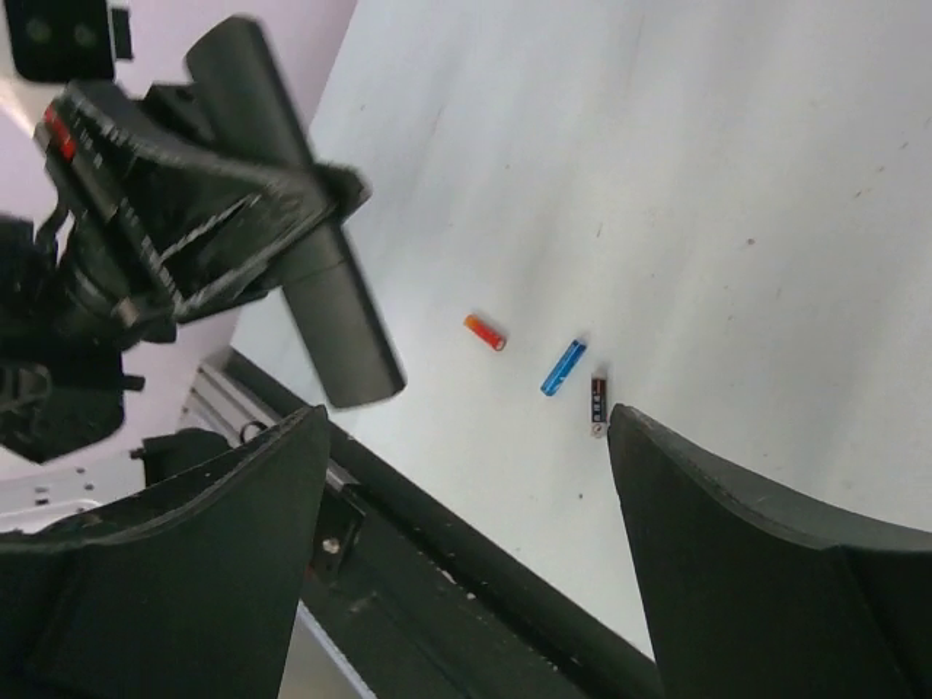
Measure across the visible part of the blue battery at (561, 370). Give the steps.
Real span ≈ 4.3 cm
Edges: (545, 394), (581, 343)
Span in the image = √((581 − 545)² + (394 − 343)²) = 62 px
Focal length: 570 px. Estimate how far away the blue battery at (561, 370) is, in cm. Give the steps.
Depth = focal length × real span ÷ span in the image = 570 × 4.3 ÷ 62 = 39.5 cm
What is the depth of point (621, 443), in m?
0.14
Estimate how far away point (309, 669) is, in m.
0.51
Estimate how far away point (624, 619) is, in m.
0.34
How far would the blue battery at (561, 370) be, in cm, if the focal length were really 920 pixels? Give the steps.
Depth = focal length × real span ÷ span in the image = 920 × 4.3 ÷ 62 = 63.8 cm
